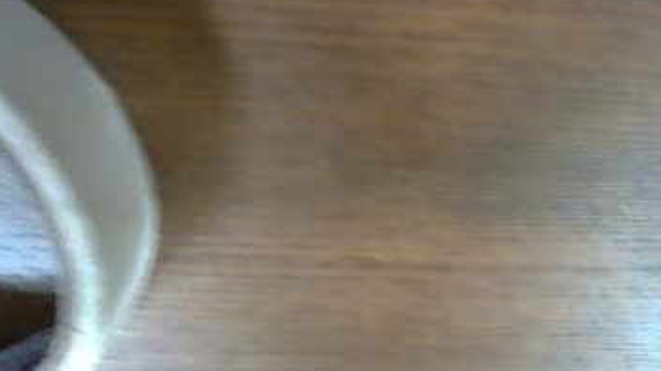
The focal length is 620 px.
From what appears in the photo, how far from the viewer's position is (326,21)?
0.110 meters

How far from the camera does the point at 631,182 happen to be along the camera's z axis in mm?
113

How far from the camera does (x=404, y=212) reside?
123mm

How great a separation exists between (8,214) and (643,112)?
12.3 cm

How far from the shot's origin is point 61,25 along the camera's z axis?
0.116 m

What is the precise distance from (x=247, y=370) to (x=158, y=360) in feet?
0.065

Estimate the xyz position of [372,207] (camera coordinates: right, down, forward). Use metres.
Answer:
(0.009, 0.004, 0.123)

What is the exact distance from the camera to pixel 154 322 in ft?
0.461

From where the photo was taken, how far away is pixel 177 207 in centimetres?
12.8

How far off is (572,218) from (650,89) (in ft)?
0.094

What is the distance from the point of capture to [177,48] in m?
0.115

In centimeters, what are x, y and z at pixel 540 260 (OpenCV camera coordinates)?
(4.4, 1.5, 12.3)

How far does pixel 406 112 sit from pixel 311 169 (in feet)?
0.070

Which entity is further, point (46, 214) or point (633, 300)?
point (633, 300)

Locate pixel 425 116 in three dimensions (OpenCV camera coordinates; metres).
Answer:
(0.018, -0.013, 0.114)

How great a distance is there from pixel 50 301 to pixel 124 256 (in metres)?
0.035

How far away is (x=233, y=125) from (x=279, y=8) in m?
0.023

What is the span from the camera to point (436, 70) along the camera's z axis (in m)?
0.111

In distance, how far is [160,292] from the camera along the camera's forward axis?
0.449ft
